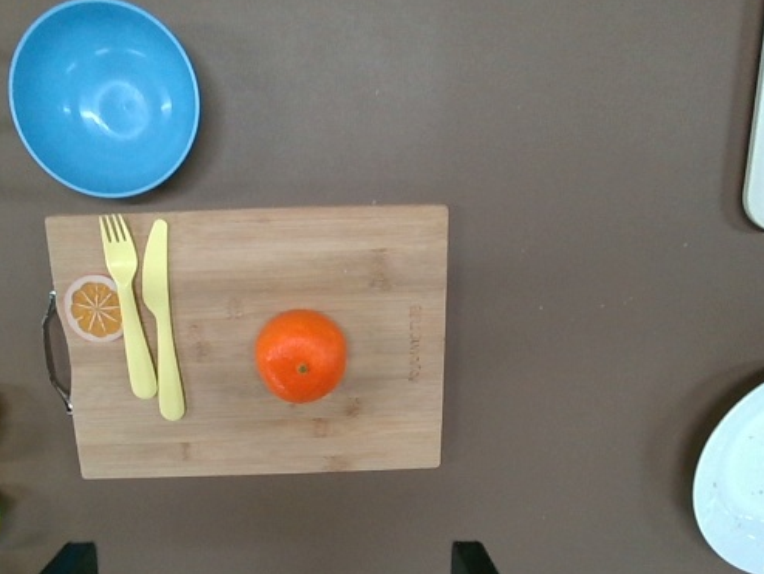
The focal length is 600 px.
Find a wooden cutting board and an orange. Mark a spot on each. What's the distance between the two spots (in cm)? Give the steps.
Wooden cutting board: pixel (365, 266), depth ≈ 50.3 cm
Orange: pixel (300, 348), depth ≈ 46.4 cm
Gap in the image plane ≈ 8.6 cm
Depth gap = 50.3 - 46.4 = 3.9 cm
Straight-line distance = √(gap in the image plane² + depth gap²) = √(8.6² + 3.9²) = 9.4 cm
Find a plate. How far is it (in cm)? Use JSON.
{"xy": [750, 464], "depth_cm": 57.1}
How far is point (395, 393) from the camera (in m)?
0.534
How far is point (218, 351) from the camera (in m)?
0.520
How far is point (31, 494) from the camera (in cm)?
56.1
